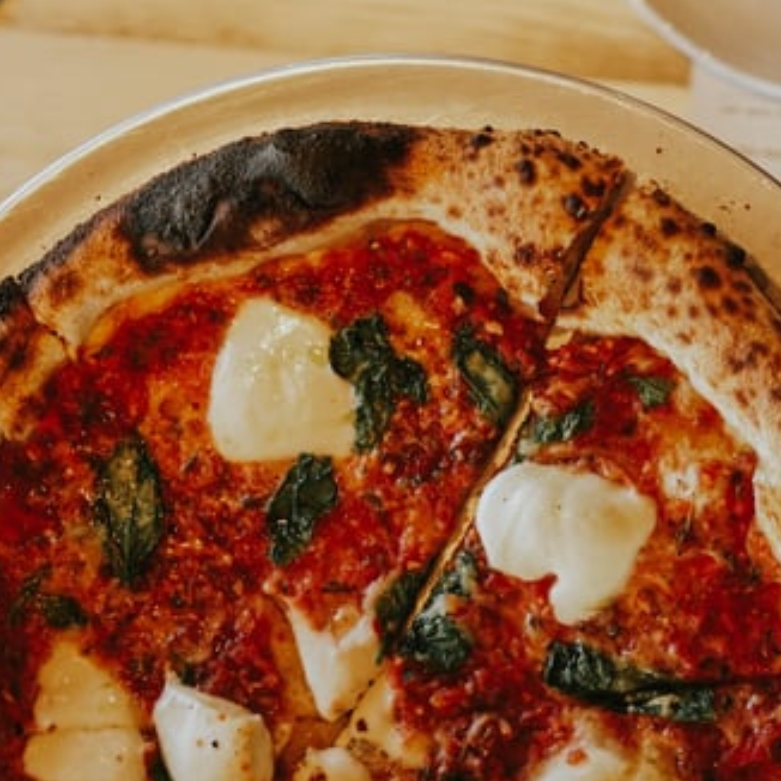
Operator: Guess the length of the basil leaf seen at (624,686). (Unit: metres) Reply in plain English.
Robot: 0.053 m end to end.
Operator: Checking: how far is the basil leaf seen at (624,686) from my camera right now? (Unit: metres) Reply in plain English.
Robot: Estimated at 0.732 m.
